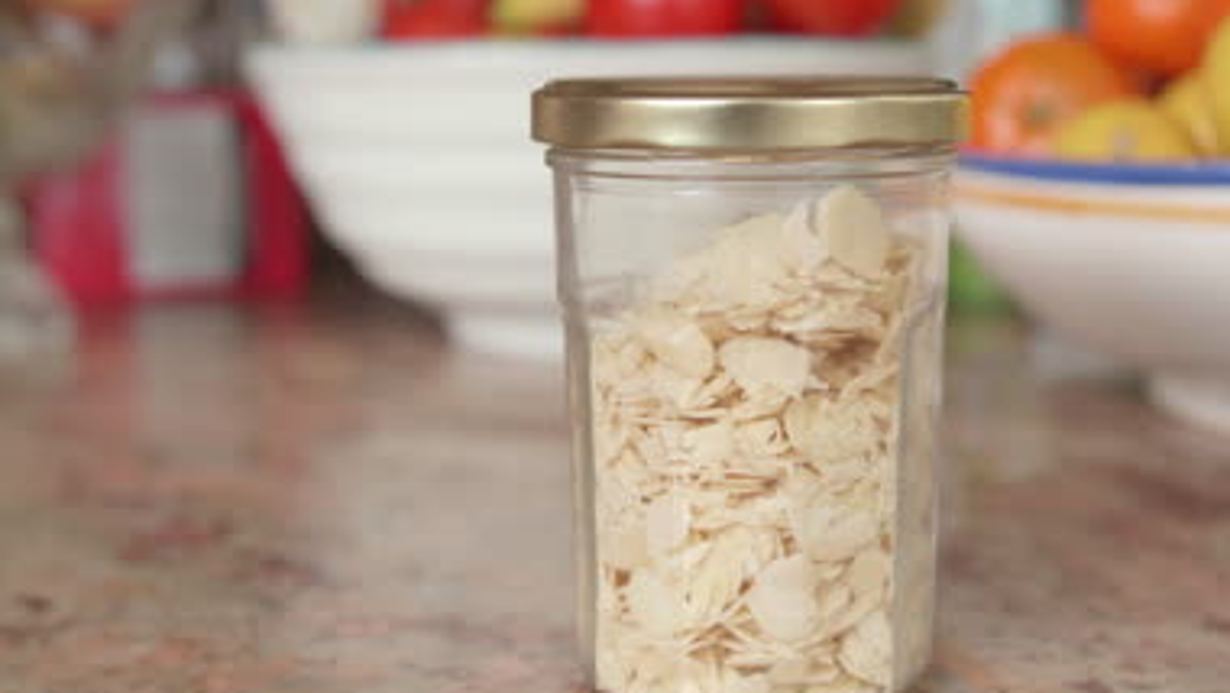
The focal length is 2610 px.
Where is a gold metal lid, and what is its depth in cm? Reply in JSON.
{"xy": [749, 111], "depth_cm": 52.4}
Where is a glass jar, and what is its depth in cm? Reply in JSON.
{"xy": [755, 383], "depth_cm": 53.8}
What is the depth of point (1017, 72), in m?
0.85
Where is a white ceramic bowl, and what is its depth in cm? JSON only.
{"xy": [477, 157], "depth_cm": 87.5}
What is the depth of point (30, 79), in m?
0.94
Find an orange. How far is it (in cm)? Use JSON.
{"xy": [1040, 92], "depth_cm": 84.7}
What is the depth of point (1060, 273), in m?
0.77
